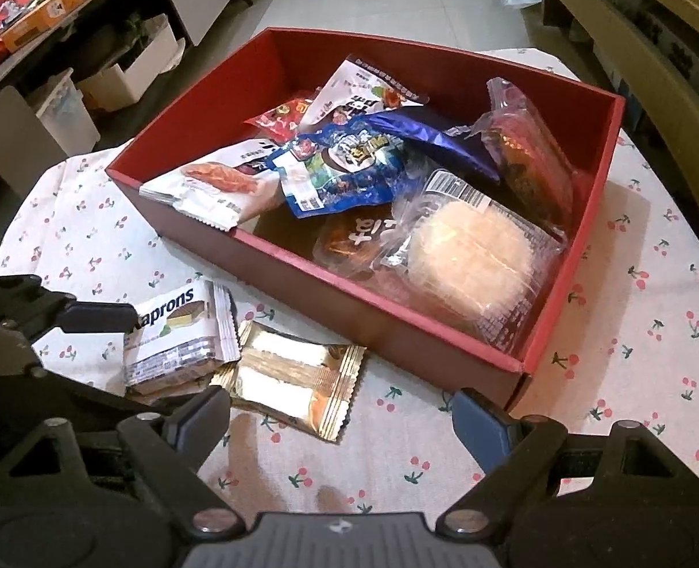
distance from camera to the gold packet at (x=296, y=384), in centimetres? No need to be exact.
21
distance from camera to the surface at (x=575, y=363), in centimetres? No need to be exact.
20
distance from camera to the surface at (x=604, y=332), in centimetres? No need to be exact.
20
distance from camera to the surface at (x=150, y=61), in centimetres? No need to be exact.
79
distance from camera to the surface at (x=557, y=197), in centimetres? No need to be exact.
21
distance from camera to the surface at (x=490, y=246), in centimetres? No need to be exact.
19
How far is the surface at (x=299, y=532) from where the picture was taken, in centimetres? No need to be exact.
5
